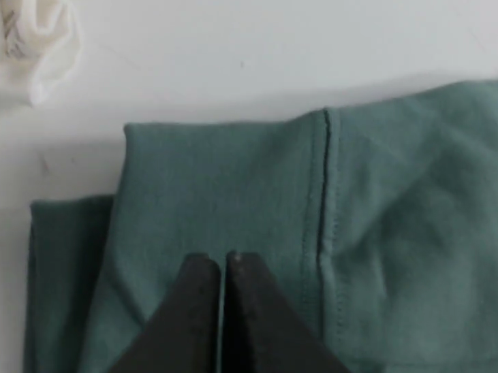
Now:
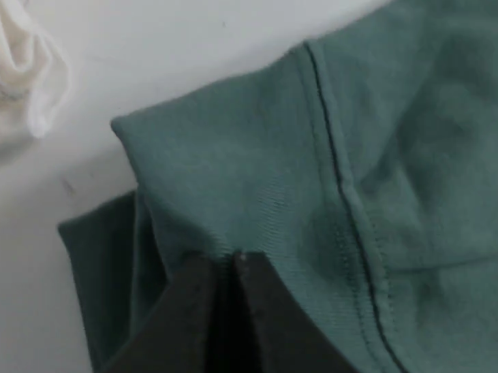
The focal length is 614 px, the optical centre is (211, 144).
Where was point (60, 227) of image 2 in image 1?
[34, 205]
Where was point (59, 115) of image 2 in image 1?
[55, 89]
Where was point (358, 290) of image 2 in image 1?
hidden
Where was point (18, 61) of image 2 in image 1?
[40, 22]
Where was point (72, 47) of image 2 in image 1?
[88, 27]
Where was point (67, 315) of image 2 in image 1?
[5, 296]
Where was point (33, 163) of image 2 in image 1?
[13, 128]
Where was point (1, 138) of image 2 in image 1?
out of view
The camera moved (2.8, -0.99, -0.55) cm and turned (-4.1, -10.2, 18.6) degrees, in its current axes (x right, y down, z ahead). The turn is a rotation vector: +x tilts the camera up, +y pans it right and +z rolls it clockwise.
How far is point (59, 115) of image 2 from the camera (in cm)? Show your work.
Match in image 1: (55, 89)
Lens distortion: small
Without the rotation = (55, 89) rotated by (4.1, 10.2, -18.6) degrees = (149, 82)
Disparity in x = 149 − 59 = 90 px
Pixels from centre = 149 − 211 = -62 px
Depth = (focal length × move right − pixels from centre × move ahead) / disparity = (614 × 2.8 − (-62) × (-0.55)) / 90 = (1719.2 − 34.1) / 90 = 1685.1 / 90 = 18.7 cm
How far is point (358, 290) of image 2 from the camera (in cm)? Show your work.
Match in image 1: hidden, so can't triangulate
Estimated depth ≈ 14.7 cm
